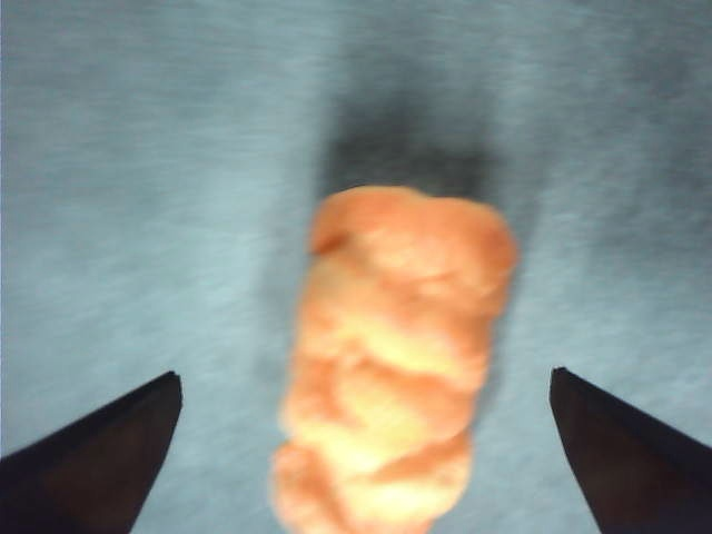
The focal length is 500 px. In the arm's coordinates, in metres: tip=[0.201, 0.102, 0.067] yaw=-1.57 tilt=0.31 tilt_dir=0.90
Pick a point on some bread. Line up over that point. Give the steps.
Bread: at (389, 368)
Where the gripper would land: (373, 377)
Error right in the image ≈ 0.004 m
Error up in the image ≈ 0.002 m
Image right, in the arm's axes = (cos(yaw), sin(yaw)) = (cos(-1.57), sin(-1.57)) = (0.001, -1.000)
Image up, in the arm's axes = (-sin(yaw), cos(yaw)) = (1.000, 0.001)
Move = error right * image right + error up * image up = 0.004 * (0.001, -1.000) + 0.002 * (1.000, 0.001) = (0.002, -0.004) m
New position = tip + move = (0.201, 0.102) + (0.002, -0.004) = (0.203, 0.098) m
Length of the move = sqrt(0.002^2 + (-0.004)^2) = 0.004 m
Lined up already (within 0.02 m)? 0.004 < 0.02, so yes
